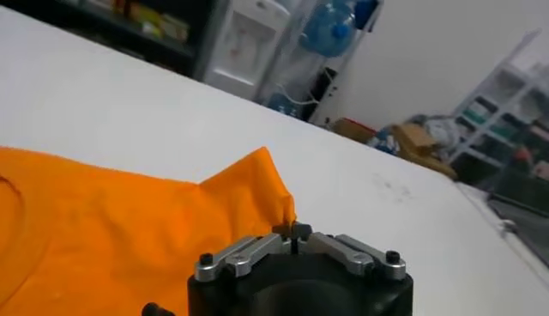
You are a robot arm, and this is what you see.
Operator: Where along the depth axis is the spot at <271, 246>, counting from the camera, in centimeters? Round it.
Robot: roughly 20 cm
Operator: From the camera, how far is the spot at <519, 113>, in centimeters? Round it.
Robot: roughly 214 cm
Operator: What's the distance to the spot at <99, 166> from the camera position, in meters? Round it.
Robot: roughly 0.31 m
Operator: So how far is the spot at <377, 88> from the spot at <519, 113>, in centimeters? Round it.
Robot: roughly 110 cm
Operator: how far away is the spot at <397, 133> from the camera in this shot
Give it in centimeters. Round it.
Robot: roughly 230 cm
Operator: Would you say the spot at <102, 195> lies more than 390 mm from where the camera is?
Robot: no
